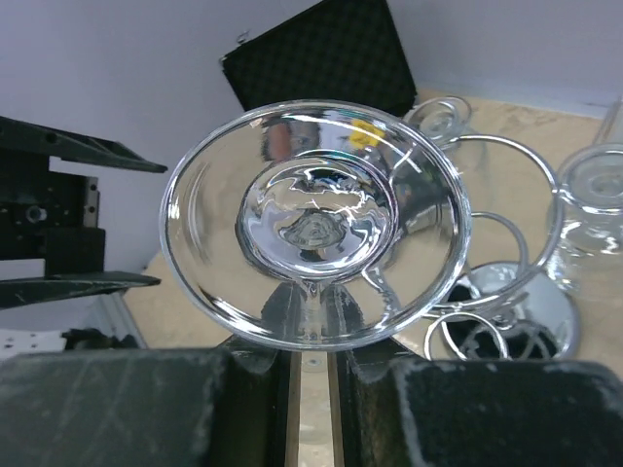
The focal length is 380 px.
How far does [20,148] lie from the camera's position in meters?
0.271

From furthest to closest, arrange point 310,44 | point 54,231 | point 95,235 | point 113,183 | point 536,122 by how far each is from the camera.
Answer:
point 113,183
point 310,44
point 536,122
point 95,235
point 54,231

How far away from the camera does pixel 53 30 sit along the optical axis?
64.5 cm

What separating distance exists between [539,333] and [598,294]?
3.17 inches

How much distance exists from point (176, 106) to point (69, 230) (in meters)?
0.574

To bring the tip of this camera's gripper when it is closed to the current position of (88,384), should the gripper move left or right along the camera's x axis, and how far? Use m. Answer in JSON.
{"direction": "left", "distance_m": 0.018}

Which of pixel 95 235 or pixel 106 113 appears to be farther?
pixel 106 113

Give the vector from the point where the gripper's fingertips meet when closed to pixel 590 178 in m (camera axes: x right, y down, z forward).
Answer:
(0.169, -0.056, 0.084)

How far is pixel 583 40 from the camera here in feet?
1.582

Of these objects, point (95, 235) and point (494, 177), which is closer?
point (95, 235)

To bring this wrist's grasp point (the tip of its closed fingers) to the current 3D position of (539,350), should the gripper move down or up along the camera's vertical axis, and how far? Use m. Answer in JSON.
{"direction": "down", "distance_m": 0.096}

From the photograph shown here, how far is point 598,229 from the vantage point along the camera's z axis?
0.757 ft

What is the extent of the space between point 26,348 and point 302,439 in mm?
416

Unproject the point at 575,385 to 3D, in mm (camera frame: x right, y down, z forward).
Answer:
(22, 13, 33)

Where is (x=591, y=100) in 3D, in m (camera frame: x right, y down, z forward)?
(0.385, -0.196, 0.535)

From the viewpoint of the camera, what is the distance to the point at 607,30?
455mm

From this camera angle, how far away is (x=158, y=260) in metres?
0.854

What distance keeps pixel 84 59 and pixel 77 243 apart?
0.535m

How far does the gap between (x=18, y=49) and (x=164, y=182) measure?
335 millimetres

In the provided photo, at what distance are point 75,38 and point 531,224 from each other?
0.797 metres

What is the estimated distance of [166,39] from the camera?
75.4 cm

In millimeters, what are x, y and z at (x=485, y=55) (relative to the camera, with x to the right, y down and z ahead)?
(264, -292, 603)

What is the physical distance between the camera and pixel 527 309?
16.02 inches

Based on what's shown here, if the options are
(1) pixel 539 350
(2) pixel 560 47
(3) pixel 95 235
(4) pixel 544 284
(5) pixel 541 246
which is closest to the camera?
(3) pixel 95 235

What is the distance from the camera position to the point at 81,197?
33.2cm

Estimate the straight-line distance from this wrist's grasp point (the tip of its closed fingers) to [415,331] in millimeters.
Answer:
370

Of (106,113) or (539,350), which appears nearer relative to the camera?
(539,350)
